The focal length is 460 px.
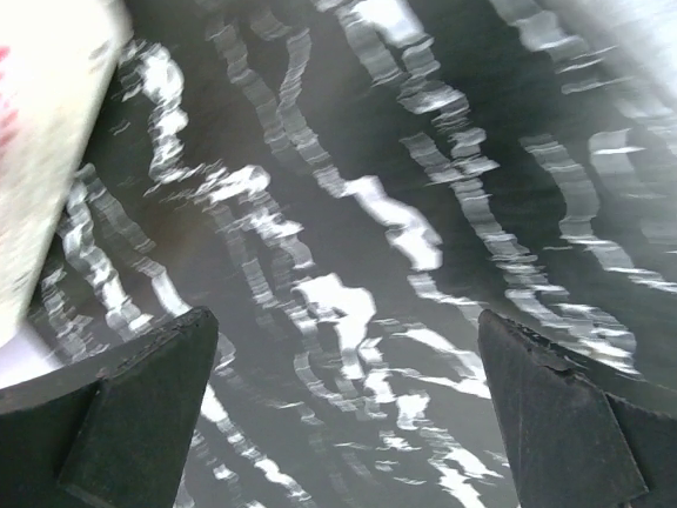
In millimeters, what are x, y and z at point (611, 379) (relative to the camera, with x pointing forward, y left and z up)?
(89, -55, -25)

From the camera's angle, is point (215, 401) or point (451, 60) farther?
point (215, 401)

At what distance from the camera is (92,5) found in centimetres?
22.3

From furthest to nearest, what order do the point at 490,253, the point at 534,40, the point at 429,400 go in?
1. the point at 429,400
2. the point at 490,253
3. the point at 534,40

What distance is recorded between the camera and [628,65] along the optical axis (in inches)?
6.08

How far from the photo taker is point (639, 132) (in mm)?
158

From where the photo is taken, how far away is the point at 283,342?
25.3cm

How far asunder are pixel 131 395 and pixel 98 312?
25.4 cm

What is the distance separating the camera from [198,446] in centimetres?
30.9

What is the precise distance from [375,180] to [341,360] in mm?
96

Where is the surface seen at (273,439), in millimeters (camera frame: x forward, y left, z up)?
(276, 39, -112)

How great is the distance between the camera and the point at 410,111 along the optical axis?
19.1cm

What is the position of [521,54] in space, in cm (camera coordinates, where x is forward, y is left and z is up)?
(16.8, -6.8, 7.4)

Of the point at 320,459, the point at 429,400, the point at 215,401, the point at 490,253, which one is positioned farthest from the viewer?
the point at 215,401

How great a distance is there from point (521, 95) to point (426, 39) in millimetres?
44

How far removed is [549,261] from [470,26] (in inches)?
3.81

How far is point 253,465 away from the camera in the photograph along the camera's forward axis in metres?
0.290

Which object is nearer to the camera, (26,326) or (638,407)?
(638,407)

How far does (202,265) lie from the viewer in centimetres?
26.3

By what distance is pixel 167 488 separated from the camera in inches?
4.44

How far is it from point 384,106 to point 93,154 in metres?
0.186

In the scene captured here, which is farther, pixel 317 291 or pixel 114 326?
pixel 114 326

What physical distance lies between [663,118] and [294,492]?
0.889 ft
